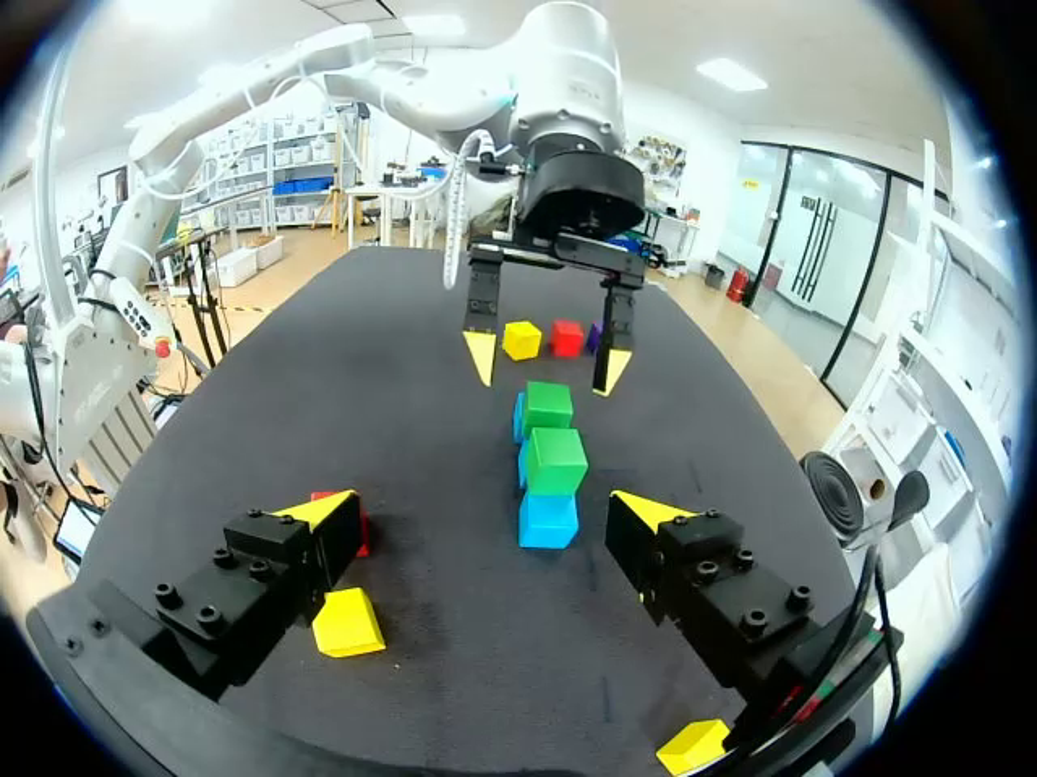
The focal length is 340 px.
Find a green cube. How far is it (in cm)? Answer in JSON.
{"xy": [556, 462], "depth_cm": 18.3}
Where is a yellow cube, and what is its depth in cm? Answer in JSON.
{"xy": [347, 630], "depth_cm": 11.3}
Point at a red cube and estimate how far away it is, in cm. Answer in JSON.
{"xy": [567, 332], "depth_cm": 37.8}
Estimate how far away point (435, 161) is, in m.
3.197
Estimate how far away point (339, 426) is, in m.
0.257
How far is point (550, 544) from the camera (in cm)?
19.3
